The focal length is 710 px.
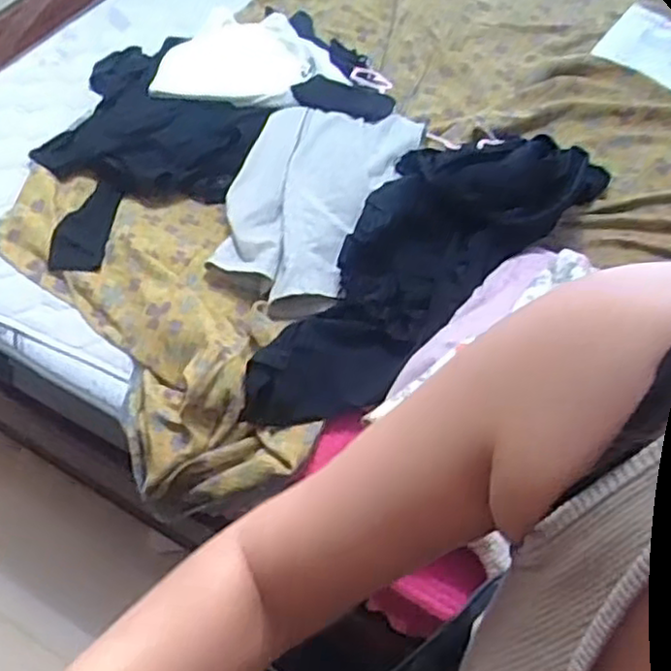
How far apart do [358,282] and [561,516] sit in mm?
852

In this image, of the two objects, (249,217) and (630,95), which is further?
(630,95)

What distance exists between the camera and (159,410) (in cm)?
103.5

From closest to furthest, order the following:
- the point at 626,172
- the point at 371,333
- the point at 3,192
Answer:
the point at 371,333 < the point at 3,192 < the point at 626,172

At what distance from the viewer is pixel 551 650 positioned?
291 mm

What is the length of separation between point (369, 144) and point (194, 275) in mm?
409

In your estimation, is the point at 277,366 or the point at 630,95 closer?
the point at 277,366

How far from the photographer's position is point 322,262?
3.730 feet

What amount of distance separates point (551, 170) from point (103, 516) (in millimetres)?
1277

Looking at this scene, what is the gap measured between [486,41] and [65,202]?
3.619ft

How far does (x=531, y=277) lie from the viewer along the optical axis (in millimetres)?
1124

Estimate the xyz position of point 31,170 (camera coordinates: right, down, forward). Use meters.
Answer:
(-0.541, -0.294, 1.272)

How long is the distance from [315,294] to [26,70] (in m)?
0.830

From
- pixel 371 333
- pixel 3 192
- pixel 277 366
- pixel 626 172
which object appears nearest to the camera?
pixel 277 366

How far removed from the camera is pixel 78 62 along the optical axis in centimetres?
146.9

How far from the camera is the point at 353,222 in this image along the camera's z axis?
3.819ft

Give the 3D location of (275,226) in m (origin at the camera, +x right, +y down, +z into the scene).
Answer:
(-0.098, -0.180, 1.176)

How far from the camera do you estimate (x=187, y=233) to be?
4.076 feet

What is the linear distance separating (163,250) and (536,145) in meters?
0.707

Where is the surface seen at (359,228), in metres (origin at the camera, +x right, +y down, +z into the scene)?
(0.037, -0.168, 1.121)

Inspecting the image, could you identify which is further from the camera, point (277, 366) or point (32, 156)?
point (32, 156)

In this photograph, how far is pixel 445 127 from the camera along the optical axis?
58.33 inches

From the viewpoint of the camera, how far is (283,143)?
1303 mm
